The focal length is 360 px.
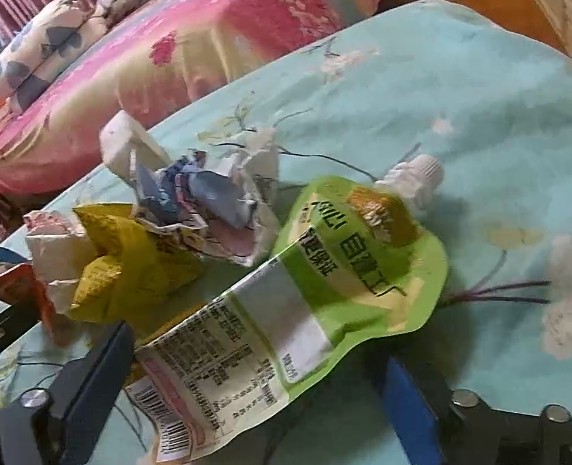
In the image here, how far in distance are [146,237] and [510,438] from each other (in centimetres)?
14.5

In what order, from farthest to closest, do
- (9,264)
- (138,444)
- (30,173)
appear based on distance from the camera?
1. (30,173)
2. (9,264)
3. (138,444)

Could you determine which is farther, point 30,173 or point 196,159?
point 30,173

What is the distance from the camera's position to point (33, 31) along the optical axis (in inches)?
39.93

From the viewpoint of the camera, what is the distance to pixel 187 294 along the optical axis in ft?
0.509

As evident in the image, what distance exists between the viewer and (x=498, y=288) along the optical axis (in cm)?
9.9

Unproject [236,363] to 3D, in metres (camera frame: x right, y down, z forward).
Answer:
(-0.015, 0.040, 0.106)

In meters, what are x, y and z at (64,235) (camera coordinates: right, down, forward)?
(-0.105, 0.002, 0.150)

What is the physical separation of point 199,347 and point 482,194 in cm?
11.2

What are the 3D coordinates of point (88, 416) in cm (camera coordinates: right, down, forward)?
(-4.7, 4.5, 7.0)

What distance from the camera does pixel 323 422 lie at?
0.099 metres

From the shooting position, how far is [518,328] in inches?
3.50

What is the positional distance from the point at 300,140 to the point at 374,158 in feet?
0.151

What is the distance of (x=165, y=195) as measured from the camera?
14.3 cm

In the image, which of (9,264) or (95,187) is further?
(95,187)

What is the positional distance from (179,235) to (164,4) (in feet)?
3.200

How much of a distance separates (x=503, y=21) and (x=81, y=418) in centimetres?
134.4

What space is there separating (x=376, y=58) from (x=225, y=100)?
0.115 metres

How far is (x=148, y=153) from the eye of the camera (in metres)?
0.201

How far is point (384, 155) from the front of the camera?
0.503ft

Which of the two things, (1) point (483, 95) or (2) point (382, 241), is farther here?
(1) point (483, 95)

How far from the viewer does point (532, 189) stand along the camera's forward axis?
110 mm

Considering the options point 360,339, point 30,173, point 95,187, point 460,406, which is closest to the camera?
point 460,406
